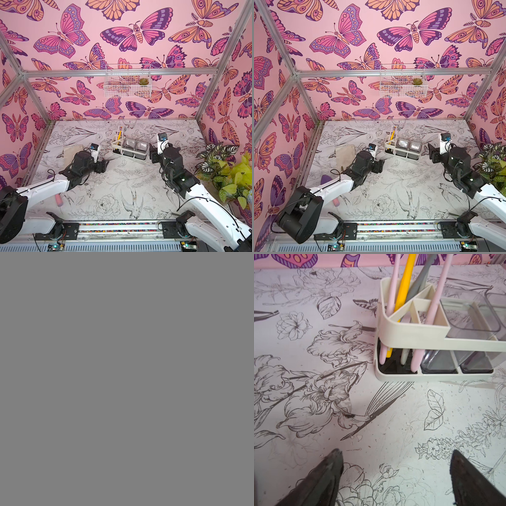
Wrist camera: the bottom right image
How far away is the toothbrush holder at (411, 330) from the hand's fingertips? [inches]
4.3in
